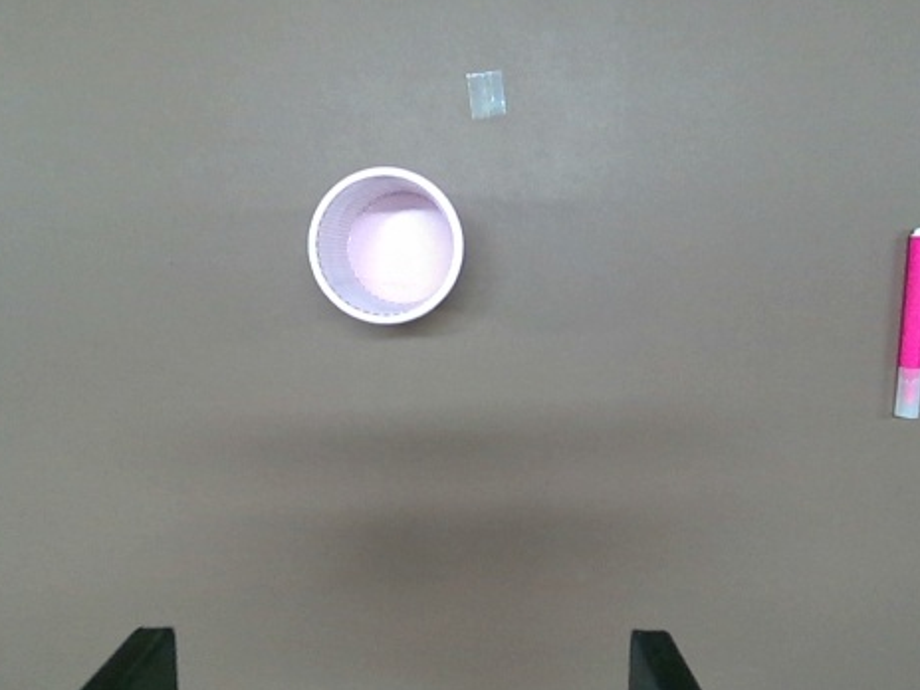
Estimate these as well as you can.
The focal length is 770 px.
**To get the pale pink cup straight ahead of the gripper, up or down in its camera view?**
up

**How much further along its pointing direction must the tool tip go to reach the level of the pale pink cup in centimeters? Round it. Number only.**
38

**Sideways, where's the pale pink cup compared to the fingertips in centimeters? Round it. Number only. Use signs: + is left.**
+4

